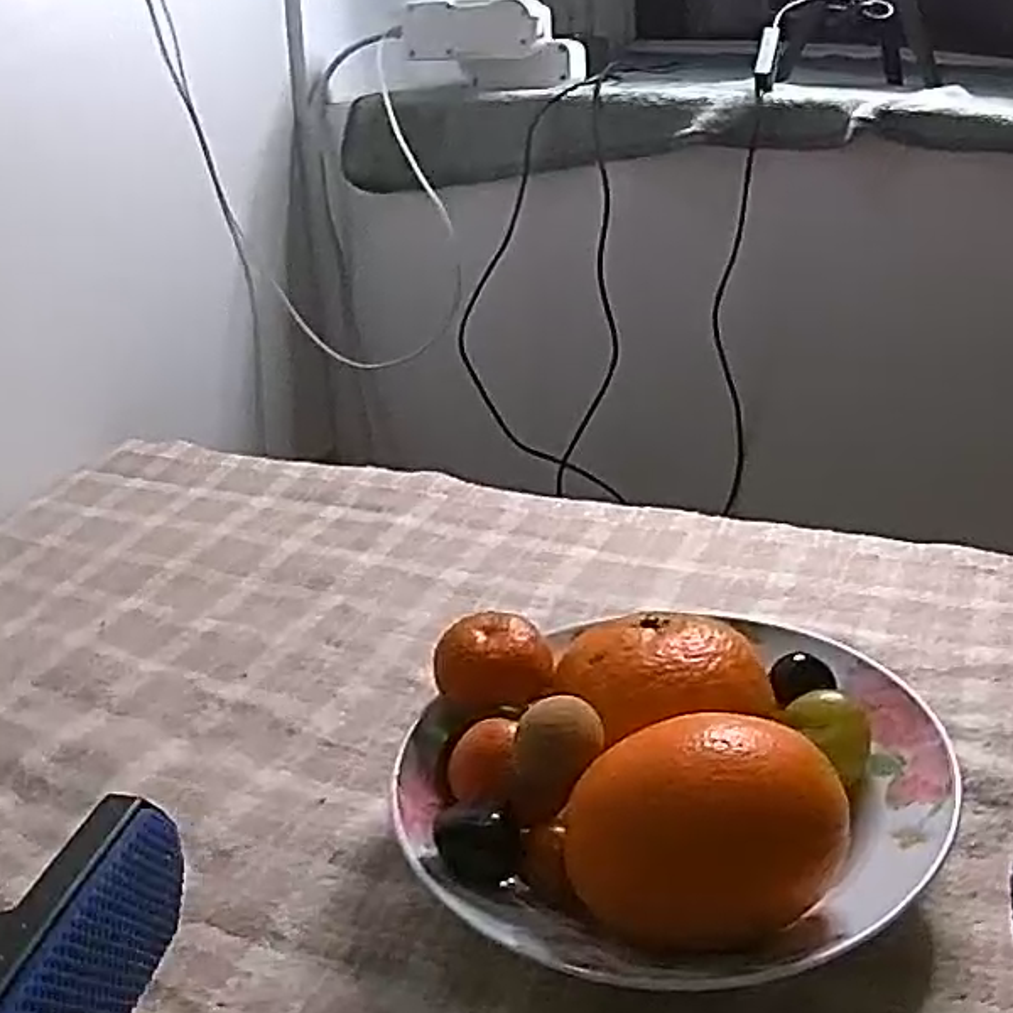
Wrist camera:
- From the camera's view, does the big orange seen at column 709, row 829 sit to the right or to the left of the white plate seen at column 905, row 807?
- Left.
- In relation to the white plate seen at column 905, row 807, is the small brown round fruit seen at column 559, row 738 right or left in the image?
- Left.
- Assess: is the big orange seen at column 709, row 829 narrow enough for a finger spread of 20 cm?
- Yes.
